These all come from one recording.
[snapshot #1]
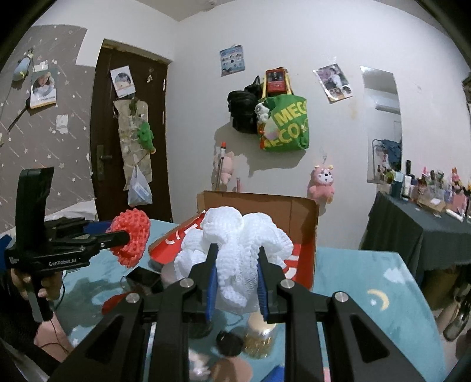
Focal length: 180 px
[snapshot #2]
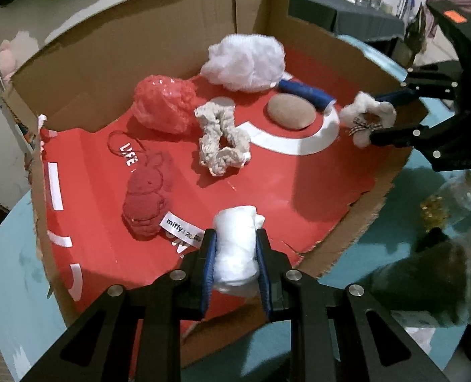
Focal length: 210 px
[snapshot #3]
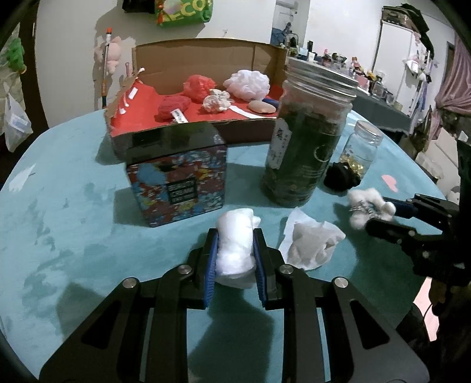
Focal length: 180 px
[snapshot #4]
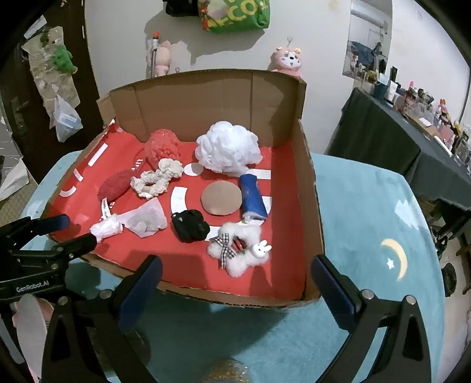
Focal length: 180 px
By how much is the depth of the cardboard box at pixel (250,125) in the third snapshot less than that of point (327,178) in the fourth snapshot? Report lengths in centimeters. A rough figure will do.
6 cm.

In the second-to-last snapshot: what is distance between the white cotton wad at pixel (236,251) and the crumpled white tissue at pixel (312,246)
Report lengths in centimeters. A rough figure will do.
Approx. 6 cm.

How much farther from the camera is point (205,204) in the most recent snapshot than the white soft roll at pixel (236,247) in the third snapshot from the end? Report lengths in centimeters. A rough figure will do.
12 cm.

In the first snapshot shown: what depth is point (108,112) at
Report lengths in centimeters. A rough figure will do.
Approx. 97 cm.

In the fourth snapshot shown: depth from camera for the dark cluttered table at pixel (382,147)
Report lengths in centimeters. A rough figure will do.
Approx. 56 cm.

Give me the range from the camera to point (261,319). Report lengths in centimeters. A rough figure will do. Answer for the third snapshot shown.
Approx. 10 cm.

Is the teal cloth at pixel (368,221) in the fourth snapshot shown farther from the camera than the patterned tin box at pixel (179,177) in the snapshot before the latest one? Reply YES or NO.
YES.

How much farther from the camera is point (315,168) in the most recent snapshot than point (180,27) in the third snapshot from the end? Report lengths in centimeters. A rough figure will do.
10 cm.

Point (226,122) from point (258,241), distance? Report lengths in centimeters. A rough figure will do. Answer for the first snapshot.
Approx. 139 cm.

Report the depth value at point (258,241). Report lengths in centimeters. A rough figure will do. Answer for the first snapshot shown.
Approx. 11 cm.

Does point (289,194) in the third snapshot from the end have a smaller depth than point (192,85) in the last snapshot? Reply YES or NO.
YES.

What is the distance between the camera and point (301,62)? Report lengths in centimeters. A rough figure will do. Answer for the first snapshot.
Approx. 95 cm.

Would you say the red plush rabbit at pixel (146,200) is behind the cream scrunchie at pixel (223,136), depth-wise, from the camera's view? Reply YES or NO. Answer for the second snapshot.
NO.

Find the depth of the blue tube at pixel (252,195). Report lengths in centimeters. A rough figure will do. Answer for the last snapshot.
Approx. 22 cm.

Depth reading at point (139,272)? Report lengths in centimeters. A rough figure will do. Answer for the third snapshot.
Approx. 11 cm.

